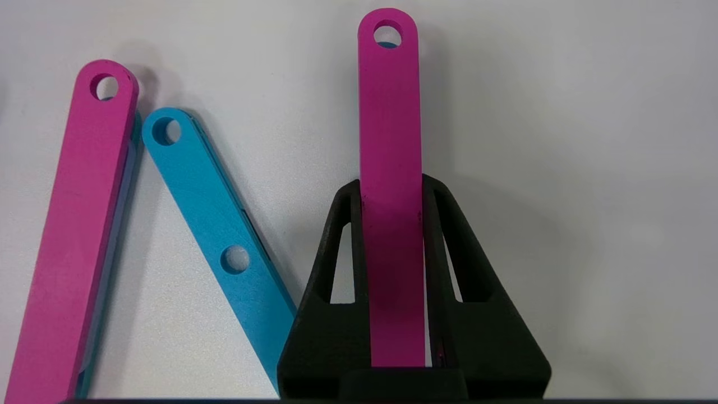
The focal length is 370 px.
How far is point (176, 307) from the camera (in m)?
0.132
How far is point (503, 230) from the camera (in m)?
0.132
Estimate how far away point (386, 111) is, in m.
0.118
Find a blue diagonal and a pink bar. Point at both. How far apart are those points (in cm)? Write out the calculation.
Blue diagonal: at (218, 224), depth ≈ 12.5 cm
Pink bar: at (390, 113), depth ≈ 11.8 cm
Offset in the image plane ≈ 6.9 cm
Depth offset = 12.5 − 11.8 = 0.7 cm
Distance = √(offset in the image plane² + depth offset²) = √(6.9² + 0.7²) = 6.9 cm
